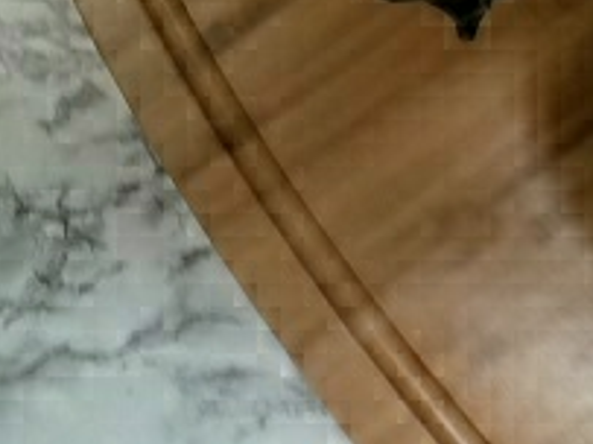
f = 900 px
Quick sanity check: the surface at column 121, row 51 more than 20 inches out from the camera?
=> Nope.
How far off is the surface at column 460, row 410 from whoever took this picture? Round it.
=> About 9 inches.
At what distance from the camera does the surface at column 159, row 314 appear? Round it.
=> About 10 inches.
Give the 3D distance separating the surface at column 460, row 410 and the surface at column 121, row 51. Round it.
=> About 5 inches.
If you stretched a string from the surface at column 293, row 100 straight to the surface at column 159, row 197, how long would it be? Round it.
=> About 2 inches.
How much distance separates the camera from the surface at column 132, row 264? Round it.
=> About 10 inches.
At what distance from the camera does the surface at column 159, row 197 appear? Round it.
=> About 10 inches.
